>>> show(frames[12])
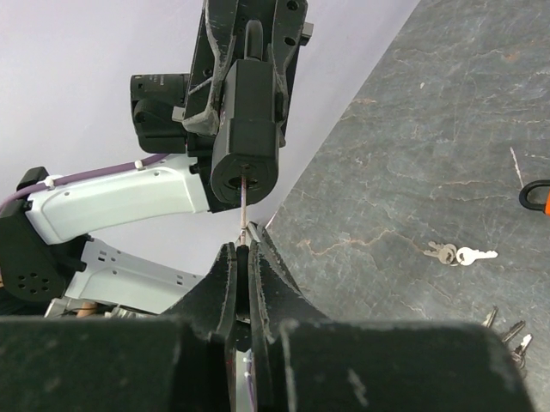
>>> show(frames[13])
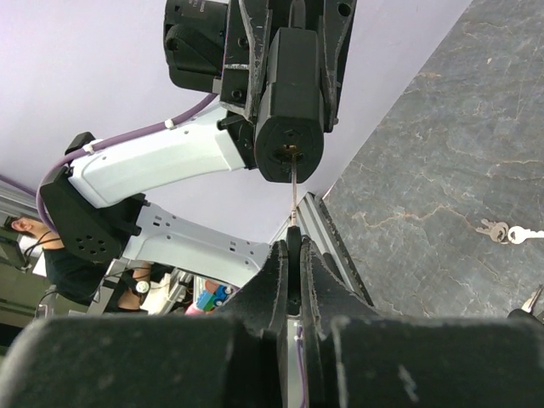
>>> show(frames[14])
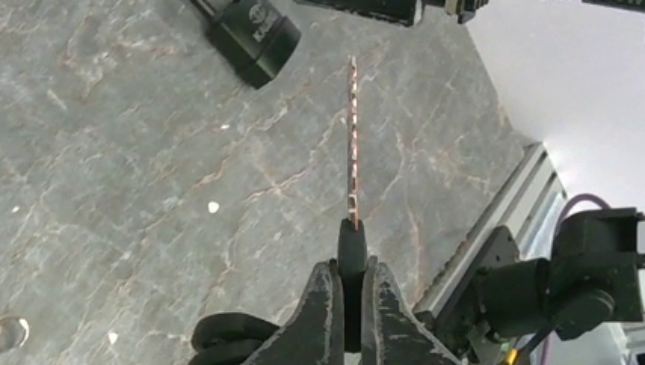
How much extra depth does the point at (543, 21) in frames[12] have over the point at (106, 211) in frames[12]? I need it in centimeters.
9.9
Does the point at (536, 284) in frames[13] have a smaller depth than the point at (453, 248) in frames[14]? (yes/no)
yes
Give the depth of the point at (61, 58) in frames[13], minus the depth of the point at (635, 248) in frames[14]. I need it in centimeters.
18.8
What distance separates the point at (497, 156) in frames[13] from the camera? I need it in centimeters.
44.9
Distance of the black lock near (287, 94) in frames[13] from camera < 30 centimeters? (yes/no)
yes
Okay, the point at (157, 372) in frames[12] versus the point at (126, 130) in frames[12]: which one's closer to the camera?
point at (157, 372) in frames[12]
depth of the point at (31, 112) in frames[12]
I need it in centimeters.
61.9
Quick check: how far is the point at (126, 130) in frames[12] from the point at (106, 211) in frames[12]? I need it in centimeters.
36.5
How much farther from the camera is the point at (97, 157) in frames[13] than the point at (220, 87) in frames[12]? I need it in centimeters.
21.0
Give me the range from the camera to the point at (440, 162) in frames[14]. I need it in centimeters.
60.4
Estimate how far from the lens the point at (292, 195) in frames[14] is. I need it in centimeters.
43.9
